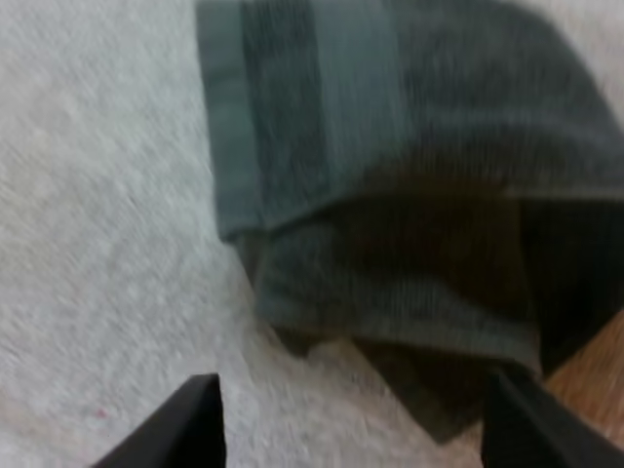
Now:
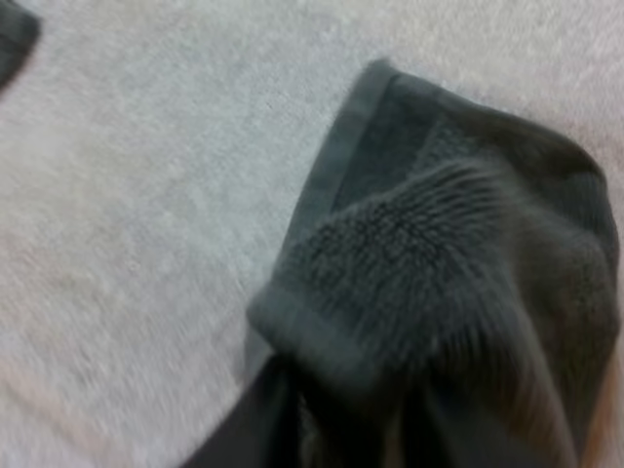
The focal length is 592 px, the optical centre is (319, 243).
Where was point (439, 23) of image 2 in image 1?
out of view
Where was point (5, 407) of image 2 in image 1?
out of view
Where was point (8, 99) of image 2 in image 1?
out of view
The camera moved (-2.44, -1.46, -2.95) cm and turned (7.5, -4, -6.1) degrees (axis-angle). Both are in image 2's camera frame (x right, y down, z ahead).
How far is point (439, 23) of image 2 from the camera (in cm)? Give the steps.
In image 1: out of view, so can't triangulate
Depth ≈ 33.3 cm
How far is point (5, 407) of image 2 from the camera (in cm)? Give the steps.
In image 1: out of view, so can't triangulate
Depth ≈ 31.9 cm
